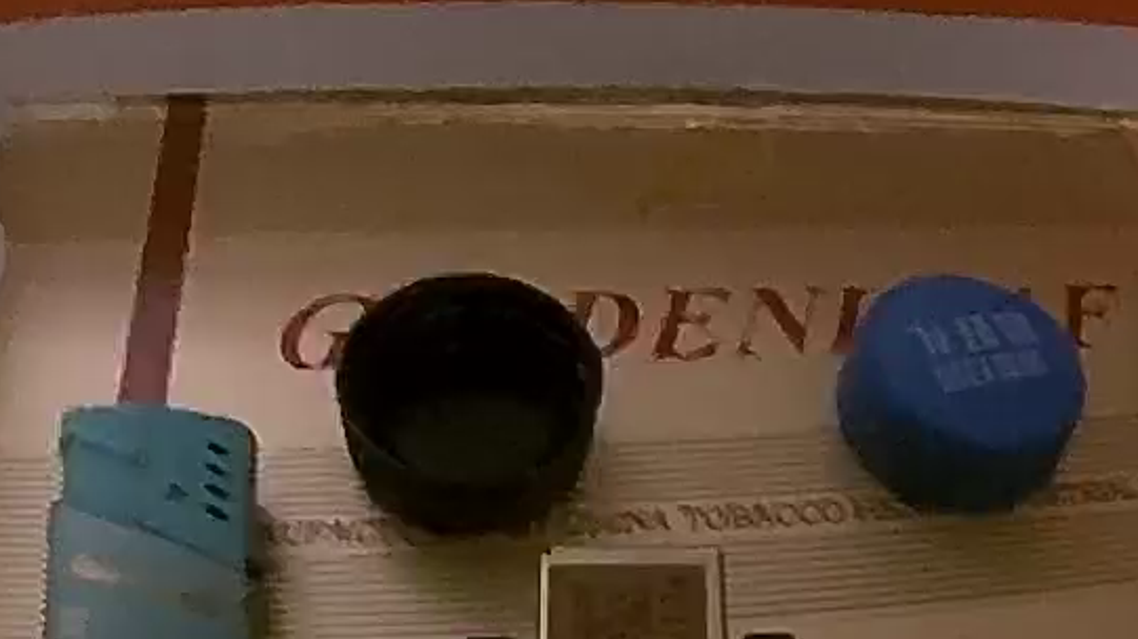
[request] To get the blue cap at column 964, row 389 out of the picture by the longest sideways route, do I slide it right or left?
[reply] Left
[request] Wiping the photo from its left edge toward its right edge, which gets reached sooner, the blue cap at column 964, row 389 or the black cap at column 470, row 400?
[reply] The black cap
